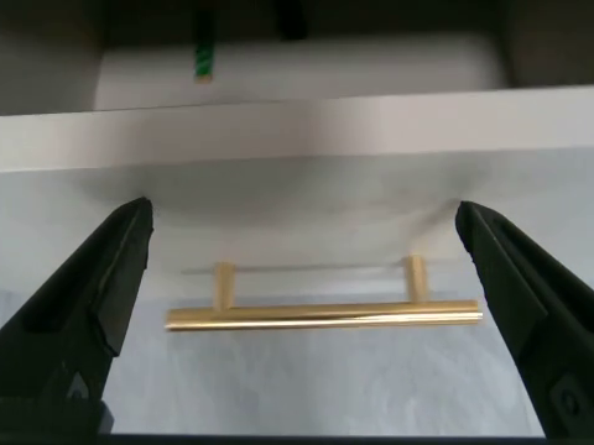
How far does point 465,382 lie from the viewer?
0.614m

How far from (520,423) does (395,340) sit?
0.674ft

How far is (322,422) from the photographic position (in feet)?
1.941

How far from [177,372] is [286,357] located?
6.76 inches

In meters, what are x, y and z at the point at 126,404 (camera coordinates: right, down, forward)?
(-0.262, 0.280, 0.605)

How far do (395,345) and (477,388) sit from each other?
0.431 feet

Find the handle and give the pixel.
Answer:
(324, 317)

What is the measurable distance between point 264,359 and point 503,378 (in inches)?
14.20

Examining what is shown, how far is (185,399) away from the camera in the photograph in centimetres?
60.5

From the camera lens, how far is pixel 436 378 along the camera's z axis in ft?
2.017

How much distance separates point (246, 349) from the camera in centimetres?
63.0

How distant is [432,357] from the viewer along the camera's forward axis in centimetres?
62.6

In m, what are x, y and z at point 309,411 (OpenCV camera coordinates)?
(0.018, 0.278, 0.596)

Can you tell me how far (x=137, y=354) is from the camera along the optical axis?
634 millimetres

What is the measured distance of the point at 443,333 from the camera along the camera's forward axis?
0.638 meters
